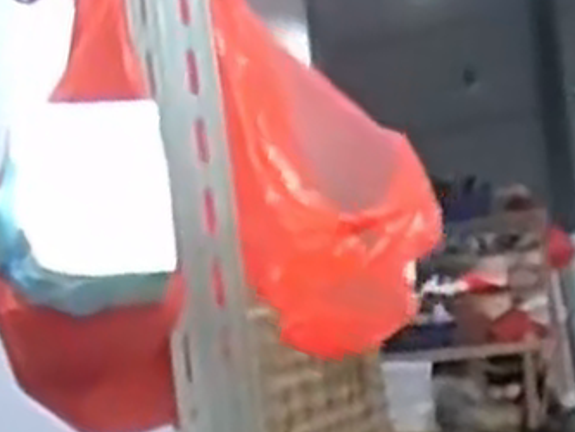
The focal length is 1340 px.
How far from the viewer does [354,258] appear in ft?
2.114

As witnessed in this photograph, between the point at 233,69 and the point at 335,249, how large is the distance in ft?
0.368

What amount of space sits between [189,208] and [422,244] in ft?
0.420

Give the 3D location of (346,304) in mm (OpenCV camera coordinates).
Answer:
(29, 44, 666)

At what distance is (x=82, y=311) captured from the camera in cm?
60.6

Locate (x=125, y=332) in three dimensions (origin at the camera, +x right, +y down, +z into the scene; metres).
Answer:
(-0.085, 0.061, 0.700)

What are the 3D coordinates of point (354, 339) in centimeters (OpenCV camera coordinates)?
(3.5, 6.4, 69.0)

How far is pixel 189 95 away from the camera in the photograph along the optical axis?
0.704m

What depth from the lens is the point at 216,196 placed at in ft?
2.297

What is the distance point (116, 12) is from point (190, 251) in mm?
131

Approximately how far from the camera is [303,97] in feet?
2.248

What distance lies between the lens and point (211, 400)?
0.703 metres

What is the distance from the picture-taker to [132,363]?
0.711 meters

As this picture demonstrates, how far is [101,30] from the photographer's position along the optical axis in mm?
706

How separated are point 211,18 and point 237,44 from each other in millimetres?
26

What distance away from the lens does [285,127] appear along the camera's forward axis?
0.675 meters

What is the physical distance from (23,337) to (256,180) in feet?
0.455

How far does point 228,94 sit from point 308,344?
0.450 ft
